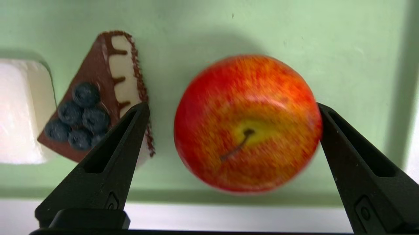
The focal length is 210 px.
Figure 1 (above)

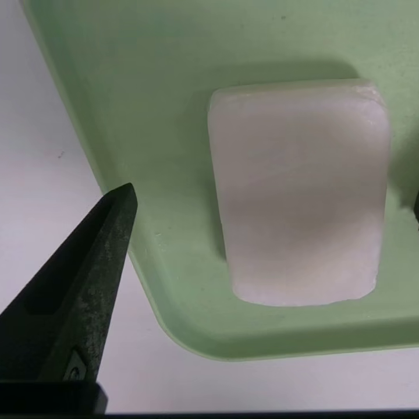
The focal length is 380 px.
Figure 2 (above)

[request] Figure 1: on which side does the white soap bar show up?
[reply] Left.
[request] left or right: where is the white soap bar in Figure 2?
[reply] Right.
